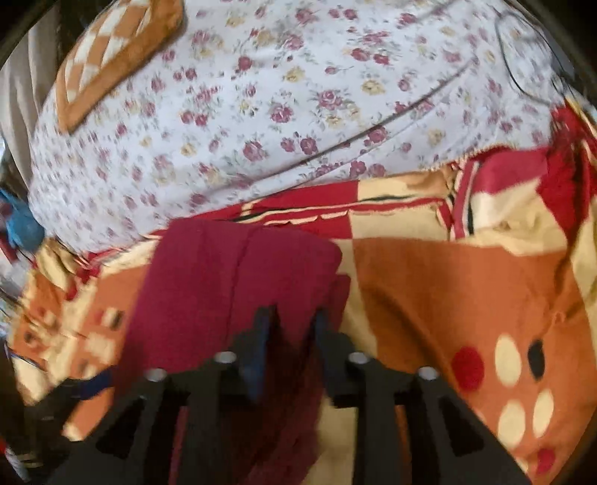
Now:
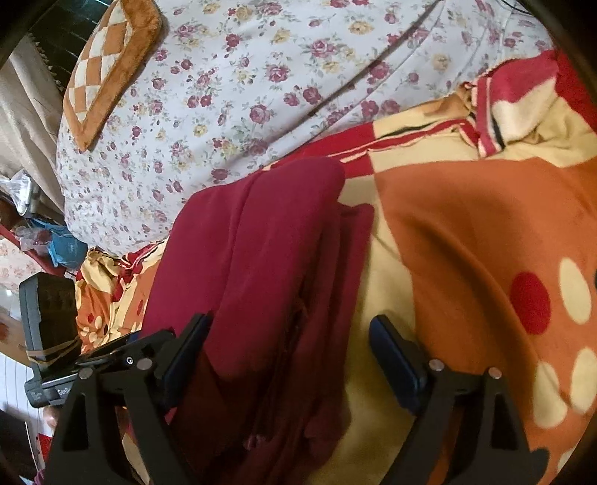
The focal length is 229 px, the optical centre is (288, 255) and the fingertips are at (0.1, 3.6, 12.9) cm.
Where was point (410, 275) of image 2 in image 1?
[376, 342]
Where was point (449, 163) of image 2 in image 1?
[420, 242]
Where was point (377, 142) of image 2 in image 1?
[358, 204]
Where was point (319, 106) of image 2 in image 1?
[312, 157]
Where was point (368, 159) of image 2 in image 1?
[347, 221]
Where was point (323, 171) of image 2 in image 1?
[322, 249]
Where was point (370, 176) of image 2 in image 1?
[348, 240]
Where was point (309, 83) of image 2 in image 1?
[309, 133]
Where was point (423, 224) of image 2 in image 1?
[389, 296]
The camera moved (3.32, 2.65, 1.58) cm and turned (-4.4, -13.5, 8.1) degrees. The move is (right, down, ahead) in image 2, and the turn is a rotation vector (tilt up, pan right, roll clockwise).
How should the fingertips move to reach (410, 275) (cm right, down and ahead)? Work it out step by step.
In image 1: (376, 342)
Lens distortion: large, but it mostly cancels out here
Corrected for the turn = (376, 342) rotated by (4.4, 13.5, -8.1) degrees = (454, 314)
Parallax in x = 454 - 410 = 44 px
Pixels from centre = 454 - 288 = 166 px
Depth = (focal length × move right - pixels from centre × move ahead) / parallax = (229 × 3.32 - 166 × 1.58) / 44 = (760.28 - 262.28) / 44 = 498 / 44 = 11.3 cm
Right of the camera ≈ 6.7 cm
Down from the camera ≈ 1.1 cm
Offset = (right, down, depth) - fingertips = (6.7, 1.1, 11.3) - (0.1, 3.6, 12.9) = (6.6, -2.5, -1.6) cm
Between the fingers? no
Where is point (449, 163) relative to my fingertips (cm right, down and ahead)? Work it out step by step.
In image 1: (420, 242)
Lens distortion: too large to triangulate
Depth ≈ 13.9 cm
Right of the camera ≈ 12.8 cm
Down from the camera ≈ -7.3 cm
Offset = (right, down, depth) - fingertips = (12.8, -7.3, 13.9) - (0.1, 3.6, 12.9) = (12.7, -10.9, 1.0) cm
Between the fingers? no
